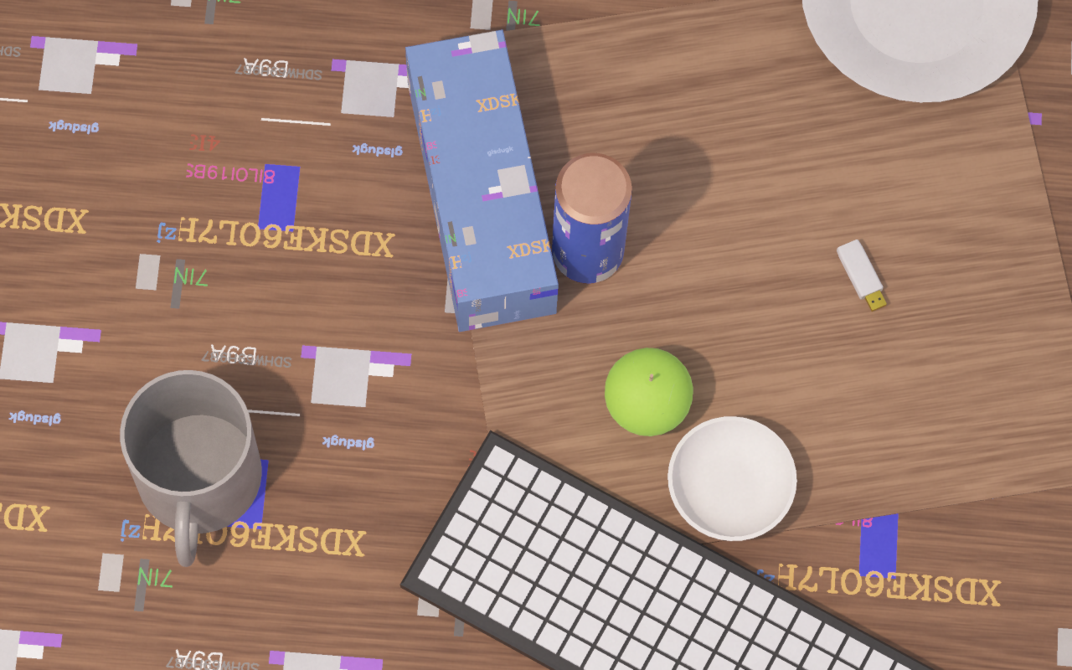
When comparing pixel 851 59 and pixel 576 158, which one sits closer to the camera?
pixel 576 158

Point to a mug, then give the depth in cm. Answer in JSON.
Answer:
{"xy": [191, 455], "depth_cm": 219.7}

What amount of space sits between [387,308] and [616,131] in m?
0.219

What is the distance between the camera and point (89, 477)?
219.5 cm

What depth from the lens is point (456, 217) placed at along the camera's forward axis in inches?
86.12

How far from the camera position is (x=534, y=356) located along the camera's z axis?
7.305 ft

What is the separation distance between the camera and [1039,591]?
2.180m

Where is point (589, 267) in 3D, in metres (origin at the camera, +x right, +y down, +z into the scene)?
(0.038, -0.049, 2.207)

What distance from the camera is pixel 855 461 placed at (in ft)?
7.236

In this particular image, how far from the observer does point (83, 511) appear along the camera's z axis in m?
2.187

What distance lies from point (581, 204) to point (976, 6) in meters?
0.392

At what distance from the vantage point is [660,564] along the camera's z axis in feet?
7.104

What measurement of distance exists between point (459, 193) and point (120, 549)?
13.80 inches

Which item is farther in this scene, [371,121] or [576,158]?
[371,121]

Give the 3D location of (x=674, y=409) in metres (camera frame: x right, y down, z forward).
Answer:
(0.098, 0.053, 2.166)

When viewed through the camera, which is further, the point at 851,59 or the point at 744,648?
the point at 851,59

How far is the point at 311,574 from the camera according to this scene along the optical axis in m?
2.176

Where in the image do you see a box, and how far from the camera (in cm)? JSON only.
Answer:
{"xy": [481, 181], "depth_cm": 219.6}

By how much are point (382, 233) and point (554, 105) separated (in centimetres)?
16.3
